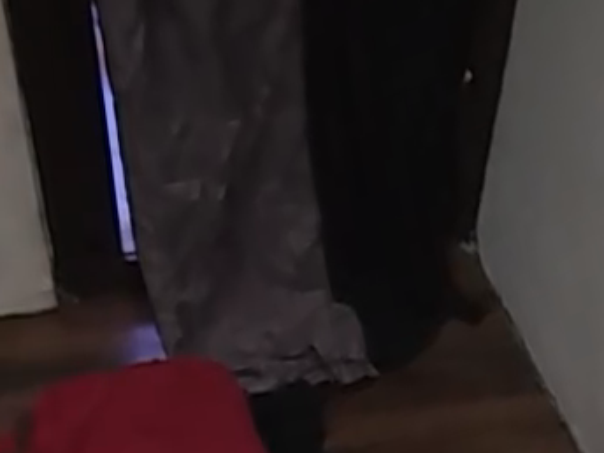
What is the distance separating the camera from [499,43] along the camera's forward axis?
7.946 ft

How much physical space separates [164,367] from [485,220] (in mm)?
1434

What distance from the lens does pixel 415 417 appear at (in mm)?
2005

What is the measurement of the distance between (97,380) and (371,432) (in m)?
0.906

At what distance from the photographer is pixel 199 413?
3.732ft

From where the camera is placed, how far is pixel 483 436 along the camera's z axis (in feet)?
6.535

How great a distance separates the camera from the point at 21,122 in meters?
2.013

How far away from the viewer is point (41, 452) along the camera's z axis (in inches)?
41.03

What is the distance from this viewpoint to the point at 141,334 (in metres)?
2.118

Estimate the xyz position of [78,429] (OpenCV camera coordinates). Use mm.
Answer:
(-233, 211, 1084)

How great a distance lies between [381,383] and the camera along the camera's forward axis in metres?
2.066

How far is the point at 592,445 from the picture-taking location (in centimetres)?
196.4

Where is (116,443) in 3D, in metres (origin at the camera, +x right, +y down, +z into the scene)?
(-0.192, 0.225, 1.083)

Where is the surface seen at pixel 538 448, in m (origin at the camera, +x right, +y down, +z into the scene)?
(0.437, 0.413, 1.974)
